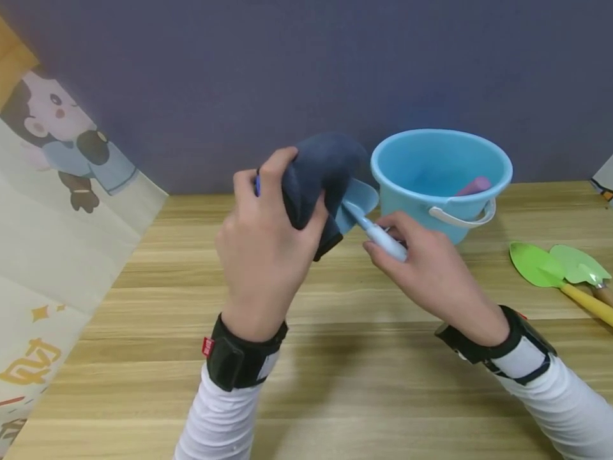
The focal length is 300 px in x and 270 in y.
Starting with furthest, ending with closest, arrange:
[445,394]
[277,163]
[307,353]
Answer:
[307,353] → [445,394] → [277,163]

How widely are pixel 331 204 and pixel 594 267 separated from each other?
502 mm

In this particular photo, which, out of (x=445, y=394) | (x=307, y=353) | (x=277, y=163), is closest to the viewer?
(x=277, y=163)

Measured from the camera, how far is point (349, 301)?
19.78 inches

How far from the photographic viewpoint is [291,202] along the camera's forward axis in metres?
0.250

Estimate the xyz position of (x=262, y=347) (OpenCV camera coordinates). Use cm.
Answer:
(-3.6, 11.0, 25.8)

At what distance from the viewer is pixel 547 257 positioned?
0.484 metres

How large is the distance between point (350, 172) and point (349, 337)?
306 millimetres

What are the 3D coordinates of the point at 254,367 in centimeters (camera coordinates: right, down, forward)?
(-4.3, 13.0, 26.1)

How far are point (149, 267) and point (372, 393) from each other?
467mm

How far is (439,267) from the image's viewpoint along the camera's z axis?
0.255 metres

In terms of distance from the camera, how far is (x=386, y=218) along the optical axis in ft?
0.996

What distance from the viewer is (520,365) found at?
0.784 feet

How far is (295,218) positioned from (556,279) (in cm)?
48.7

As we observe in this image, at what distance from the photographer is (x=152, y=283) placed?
1.887 ft

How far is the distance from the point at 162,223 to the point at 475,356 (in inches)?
25.98

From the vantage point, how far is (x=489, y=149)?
0.432 m

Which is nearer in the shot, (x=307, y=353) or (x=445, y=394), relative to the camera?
(x=445, y=394)

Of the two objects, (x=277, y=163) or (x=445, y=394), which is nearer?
(x=277, y=163)

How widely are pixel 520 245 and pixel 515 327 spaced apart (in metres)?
0.345

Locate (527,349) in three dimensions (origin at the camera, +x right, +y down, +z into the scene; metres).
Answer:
(0.190, 0.115, 0.236)

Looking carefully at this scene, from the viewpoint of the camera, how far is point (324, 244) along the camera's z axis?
0.948ft
